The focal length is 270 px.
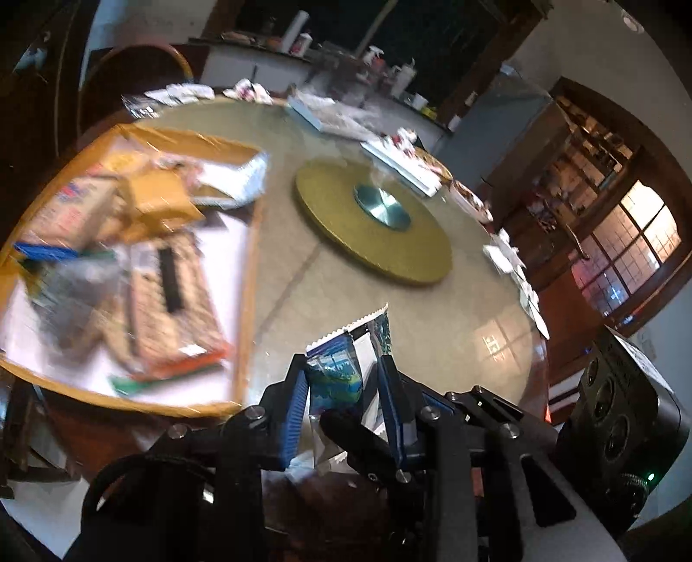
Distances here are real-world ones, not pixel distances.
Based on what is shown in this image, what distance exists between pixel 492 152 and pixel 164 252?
1.847 meters

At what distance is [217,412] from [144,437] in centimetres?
8.9

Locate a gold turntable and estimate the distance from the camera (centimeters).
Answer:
[377, 221], 42.8 centimeters

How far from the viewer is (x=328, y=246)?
36.4 centimetres

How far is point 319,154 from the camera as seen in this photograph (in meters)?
0.526

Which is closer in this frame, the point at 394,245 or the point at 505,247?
the point at 394,245

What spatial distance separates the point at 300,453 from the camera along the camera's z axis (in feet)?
0.603

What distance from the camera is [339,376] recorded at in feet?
0.346

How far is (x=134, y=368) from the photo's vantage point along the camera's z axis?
0.120 m

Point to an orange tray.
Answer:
(249, 260)

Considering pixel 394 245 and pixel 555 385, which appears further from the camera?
pixel 555 385

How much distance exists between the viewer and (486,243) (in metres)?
0.734

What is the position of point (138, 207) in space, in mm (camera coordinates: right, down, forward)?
(-136, -50, 132)

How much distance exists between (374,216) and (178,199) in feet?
1.049

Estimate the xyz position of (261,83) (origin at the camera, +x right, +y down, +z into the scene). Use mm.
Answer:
(-484, -1158, 1186)

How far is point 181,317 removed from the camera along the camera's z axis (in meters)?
0.138

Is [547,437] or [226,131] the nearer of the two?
[547,437]

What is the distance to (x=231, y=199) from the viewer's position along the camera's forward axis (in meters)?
0.229

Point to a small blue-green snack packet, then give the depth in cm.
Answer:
(346,372), 10.6 cm

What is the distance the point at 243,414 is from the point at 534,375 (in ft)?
1.915
